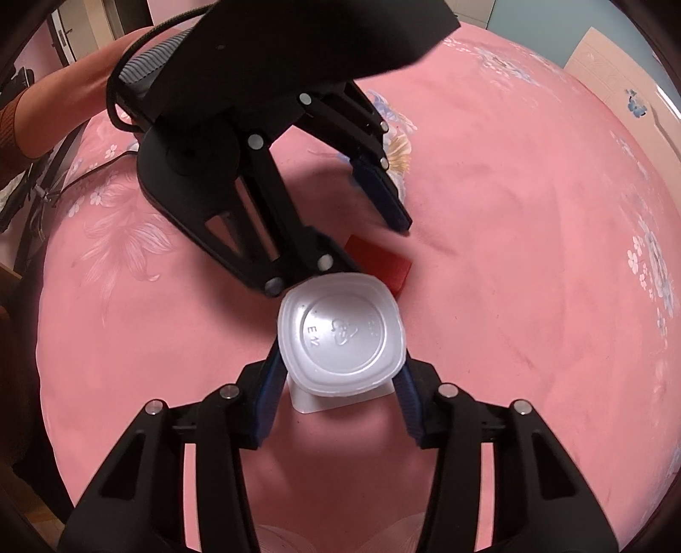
> Please tell me the depth of the red block at (383, 264) as seen from the camera. Give it in cm. Round it. Don't use digits.
Fourteen centimetres.
> What's the z-distance of the pink bedspread at (511, 277) from the camera (cm)? Round it. Don't use digits.
Sixteen centimetres.
> Find out if the white plastic cup at (341, 336) is farther than 3 centimetres from the camera
True or false?
True.
